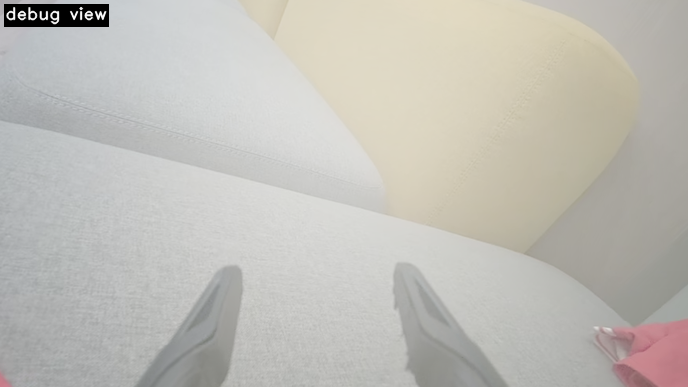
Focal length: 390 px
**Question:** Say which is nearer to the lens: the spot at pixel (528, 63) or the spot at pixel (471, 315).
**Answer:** the spot at pixel (471, 315)

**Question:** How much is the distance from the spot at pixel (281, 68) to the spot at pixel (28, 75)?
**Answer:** approximately 21.8 inches

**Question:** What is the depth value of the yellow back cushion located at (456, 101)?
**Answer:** approximately 25.4 inches

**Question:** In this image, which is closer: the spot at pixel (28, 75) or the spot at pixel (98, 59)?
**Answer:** the spot at pixel (28, 75)

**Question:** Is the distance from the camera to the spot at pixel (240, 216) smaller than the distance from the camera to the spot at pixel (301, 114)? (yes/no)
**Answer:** yes

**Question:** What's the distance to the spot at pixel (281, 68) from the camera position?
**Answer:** approximately 35.0 inches

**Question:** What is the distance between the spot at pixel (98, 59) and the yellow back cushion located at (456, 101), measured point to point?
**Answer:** approximately 19.9 inches

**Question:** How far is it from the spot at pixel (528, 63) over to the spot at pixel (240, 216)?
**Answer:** approximately 19.4 inches

